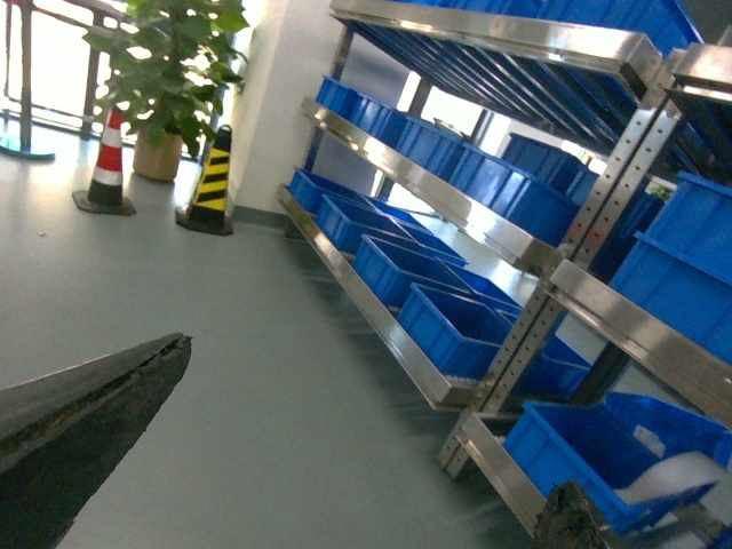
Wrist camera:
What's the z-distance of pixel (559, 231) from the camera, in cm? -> 153.6 centimetres
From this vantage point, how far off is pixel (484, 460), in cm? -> 128.0 centimetres
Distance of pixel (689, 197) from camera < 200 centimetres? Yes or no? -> Yes
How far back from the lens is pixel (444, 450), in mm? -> 1500 millimetres
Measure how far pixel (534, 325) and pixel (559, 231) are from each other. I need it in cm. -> 38.8 centimetres
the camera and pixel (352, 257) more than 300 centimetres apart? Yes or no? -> No
